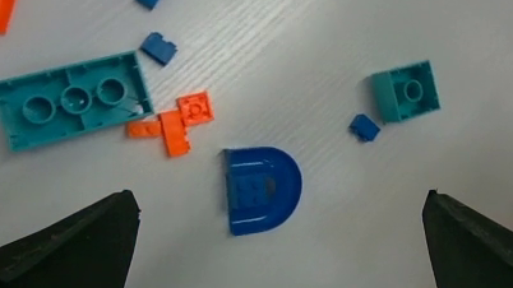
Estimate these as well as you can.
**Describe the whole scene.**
Plastic toy building bricks in teal, blue and orange are scattered on a plain pale surface. A blue D-shaped piece lies near the middle, with teal bricks to its upper left and upper right and some small orange and blue pieces around. Two dark gripper fingers reach in from the lower corners.

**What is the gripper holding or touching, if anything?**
The gripper isn't holding or touching anything.

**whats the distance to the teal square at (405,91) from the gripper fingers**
about 0.170 m

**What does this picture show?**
It shows a few colourful plastic toy bricks spread out on a light surface, seen from above between two dark gripper fingers.

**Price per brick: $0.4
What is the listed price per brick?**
$0.4 per brick

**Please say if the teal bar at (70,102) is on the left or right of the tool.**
left

